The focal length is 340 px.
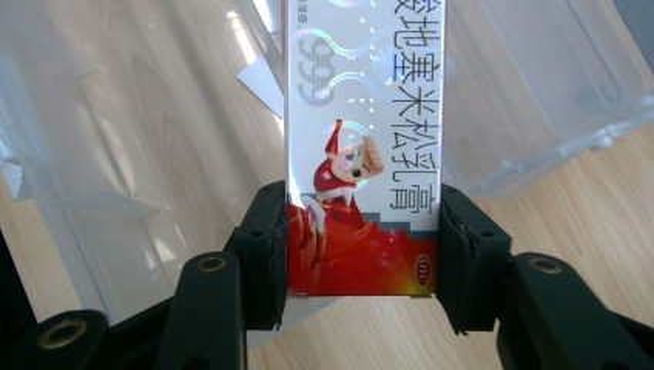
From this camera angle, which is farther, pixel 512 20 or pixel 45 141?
pixel 512 20

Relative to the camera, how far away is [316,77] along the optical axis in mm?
87

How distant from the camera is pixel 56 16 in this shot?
0.263 meters

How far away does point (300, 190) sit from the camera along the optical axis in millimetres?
88

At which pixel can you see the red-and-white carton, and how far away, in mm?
[363,154], 88 mm

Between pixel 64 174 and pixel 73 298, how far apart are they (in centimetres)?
9.0

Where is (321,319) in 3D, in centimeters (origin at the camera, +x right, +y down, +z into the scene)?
(-0.4, 10.6, 26.2)

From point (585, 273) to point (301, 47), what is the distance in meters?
0.351

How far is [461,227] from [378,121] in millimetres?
33

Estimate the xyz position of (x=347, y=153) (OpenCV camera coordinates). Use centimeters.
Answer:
(0.6, -0.8, 8.8)

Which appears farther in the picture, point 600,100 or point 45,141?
point 600,100

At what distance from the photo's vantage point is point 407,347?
27.0 centimetres

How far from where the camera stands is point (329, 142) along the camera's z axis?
88 mm

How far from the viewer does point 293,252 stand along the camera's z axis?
0.292 feet

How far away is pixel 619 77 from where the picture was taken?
0.352 metres

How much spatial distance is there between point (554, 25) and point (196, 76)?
36.1 cm

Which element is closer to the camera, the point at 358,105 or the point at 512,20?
the point at 358,105

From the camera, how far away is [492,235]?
73 mm
